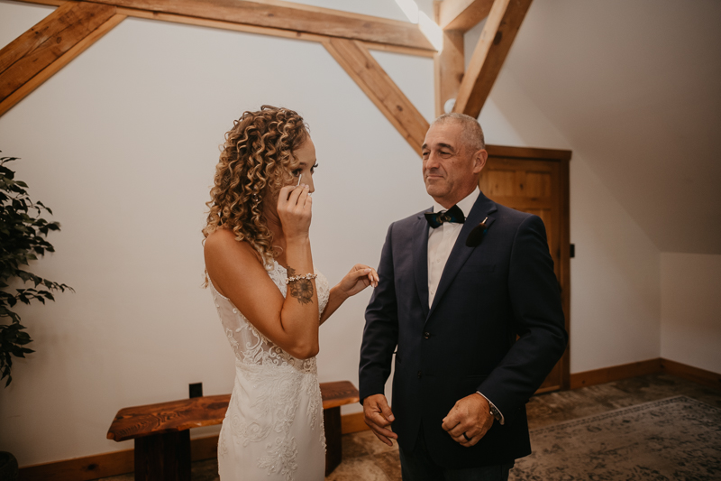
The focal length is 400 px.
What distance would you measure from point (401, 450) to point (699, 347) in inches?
162

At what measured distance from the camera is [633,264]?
4.17 metres

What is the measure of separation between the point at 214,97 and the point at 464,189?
78.4 inches

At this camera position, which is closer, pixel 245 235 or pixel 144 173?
pixel 245 235

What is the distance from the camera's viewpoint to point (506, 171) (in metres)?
3.65

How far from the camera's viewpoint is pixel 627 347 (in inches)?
164

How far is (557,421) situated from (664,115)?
2.51m

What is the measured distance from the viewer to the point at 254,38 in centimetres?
280

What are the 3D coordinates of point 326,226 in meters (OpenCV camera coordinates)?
(-0.25, -0.10, 2.95)

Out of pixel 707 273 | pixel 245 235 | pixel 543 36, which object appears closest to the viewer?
pixel 245 235

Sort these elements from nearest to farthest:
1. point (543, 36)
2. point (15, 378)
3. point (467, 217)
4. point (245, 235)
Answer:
point (245, 235) → point (467, 217) → point (15, 378) → point (543, 36)

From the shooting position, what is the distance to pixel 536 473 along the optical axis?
250 cm

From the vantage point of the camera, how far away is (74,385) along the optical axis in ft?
8.12

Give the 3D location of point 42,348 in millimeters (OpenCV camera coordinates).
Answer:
(-1927, 656, 2422)

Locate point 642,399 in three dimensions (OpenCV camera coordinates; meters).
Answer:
(2.53, 1.43, 3.59)

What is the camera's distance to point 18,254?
202 cm

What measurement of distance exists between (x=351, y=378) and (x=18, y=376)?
6.85 feet

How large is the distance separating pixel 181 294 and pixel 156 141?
1014 millimetres

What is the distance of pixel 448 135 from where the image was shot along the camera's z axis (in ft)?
4.87

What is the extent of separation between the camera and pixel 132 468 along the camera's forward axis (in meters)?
2.57

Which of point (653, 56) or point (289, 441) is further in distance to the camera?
point (653, 56)

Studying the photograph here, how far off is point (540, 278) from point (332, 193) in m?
1.94
